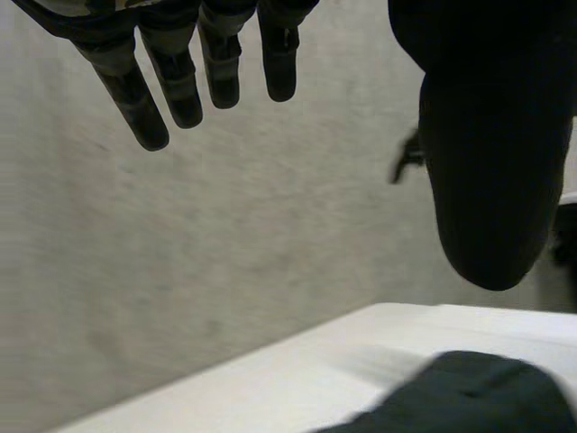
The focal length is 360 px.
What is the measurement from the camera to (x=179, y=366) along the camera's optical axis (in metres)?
0.626

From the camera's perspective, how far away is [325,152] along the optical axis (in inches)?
34.37

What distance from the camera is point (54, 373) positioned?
1.730 ft

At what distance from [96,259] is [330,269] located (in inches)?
19.30

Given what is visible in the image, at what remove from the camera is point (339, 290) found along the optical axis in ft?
2.764

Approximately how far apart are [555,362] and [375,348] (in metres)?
0.242

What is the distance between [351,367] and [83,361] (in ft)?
1.361

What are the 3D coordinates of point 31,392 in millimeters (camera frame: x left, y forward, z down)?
(375, 510, 252)

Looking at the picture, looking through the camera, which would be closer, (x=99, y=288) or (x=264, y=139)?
(x=99, y=288)

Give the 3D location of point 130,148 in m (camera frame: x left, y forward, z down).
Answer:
(0.283, 0.627, -0.127)

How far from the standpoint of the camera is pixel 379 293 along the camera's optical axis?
91.3 centimetres

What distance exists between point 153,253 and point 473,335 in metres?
0.548

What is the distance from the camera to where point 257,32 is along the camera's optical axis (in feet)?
2.657

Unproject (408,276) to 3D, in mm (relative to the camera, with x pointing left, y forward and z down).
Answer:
(-332, 982, 158)

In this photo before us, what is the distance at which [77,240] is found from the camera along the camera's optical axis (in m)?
0.565

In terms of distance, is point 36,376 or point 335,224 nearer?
point 36,376

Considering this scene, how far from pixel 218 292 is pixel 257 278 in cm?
8.8

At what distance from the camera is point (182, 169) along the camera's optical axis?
674mm

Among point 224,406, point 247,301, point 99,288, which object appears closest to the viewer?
point 224,406

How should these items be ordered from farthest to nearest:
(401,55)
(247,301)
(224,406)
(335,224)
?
(401,55), (335,224), (247,301), (224,406)

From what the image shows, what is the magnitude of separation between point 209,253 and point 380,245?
46.7 cm

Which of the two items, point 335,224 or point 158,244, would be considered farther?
point 335,224

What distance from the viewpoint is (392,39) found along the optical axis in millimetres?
1075
